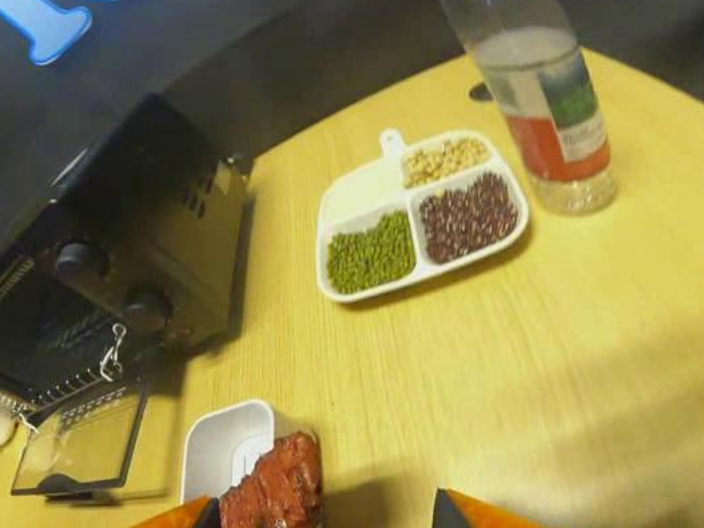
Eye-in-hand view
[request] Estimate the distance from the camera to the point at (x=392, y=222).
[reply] About 30.0 cm
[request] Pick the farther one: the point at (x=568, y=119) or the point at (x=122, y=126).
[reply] The point at (x=122, y=126)
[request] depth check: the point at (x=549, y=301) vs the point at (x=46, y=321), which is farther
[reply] The point at (x=46, y=321)
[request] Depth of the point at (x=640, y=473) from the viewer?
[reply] About 13.1 cm
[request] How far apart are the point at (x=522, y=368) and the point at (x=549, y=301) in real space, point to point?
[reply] About 4.5 cm
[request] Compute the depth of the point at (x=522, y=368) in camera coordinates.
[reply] About 19.6 cm
